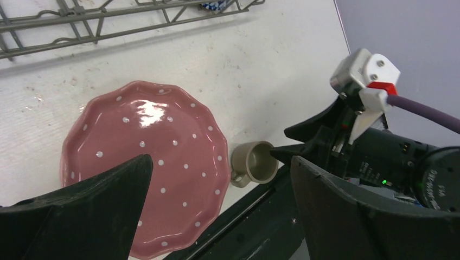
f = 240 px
Facing the same way as the lens, would the pink plate at <146, 118> be off to your left or right?
=> left
Would the pink plate at <146, 118> have to move rightward in the picture to reach its centre?
=> yes
